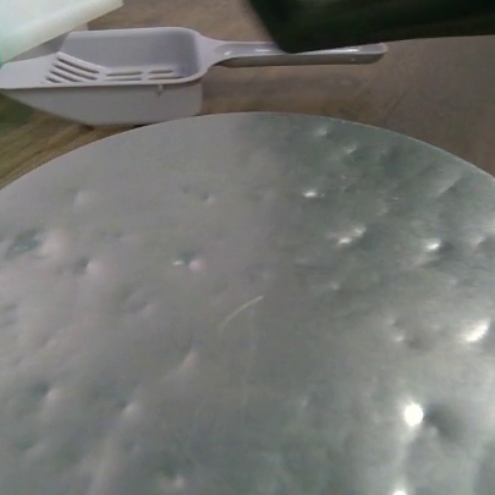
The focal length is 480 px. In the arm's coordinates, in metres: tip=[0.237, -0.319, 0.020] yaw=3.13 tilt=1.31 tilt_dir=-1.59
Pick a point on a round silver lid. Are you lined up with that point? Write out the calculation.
Round silver lid: at (246, 328)
Going straight down, the gripper lands at: (256, 430)
Gap right in the image ≈ -0.003 m
Gap up in the image ≈ -0.011 m (measured parallel to the ground, though from here the point appears above the landing spot)
Image right, in the arm's axes = (cos(yaw), sin(yaw)) = (cos(3.13), sin(3.13)) = (-1.000, 0.012)
Image up, in the arm's axes = (-sin(yaw), cos(yaw)) = (-0.012, -1.000)
Move = gap right × image right + gap up × image up = -0.003 × (-1.000, 0.012) + (-0.011) × (-0.012, -1.000) = (0.003, 0.011) m
New position = tip + move = (0.237, -0.319) + (0.003, 0.011) = (0.240, -0.308) m
Length of the move = √(0.003² + 0.011²) = 0.011 m
Lined up (within 0.02 m)? 0.011 < 0.02, so yes
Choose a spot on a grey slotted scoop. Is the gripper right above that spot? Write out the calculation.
Grey slotted scoop: at (105, 69)
Going straight down, the gripper lands at: (256, 430)
Gap right in the image ≈ -0.085 m
Gap up in the image ≈ 0.226 m
Image right, in the arm's axes = (cos(yaw), sin(yaw)) = (cos(3.13), sin(3.13)) = (-1.000, 0.012)
Image up, in the arm's axes = (-sin(yaw), cos(yaw)) = (-0.012, -1.000)
Move = gap right × image right + gap up × image up = -0.085 × (-1.000, 0.012) + 0.226 × (-0.012, -1.000) = (0.082, -0.227) m
New position = tip + move = (0.237, -0.319) + (0.082, -0.227) = (0.319, -0.546) m
Length of the move = √(0.082² + (-0.227)²) = 0.241 m
Lined up (within 0.02 m)? 0.241 ≥ 0.02, so no
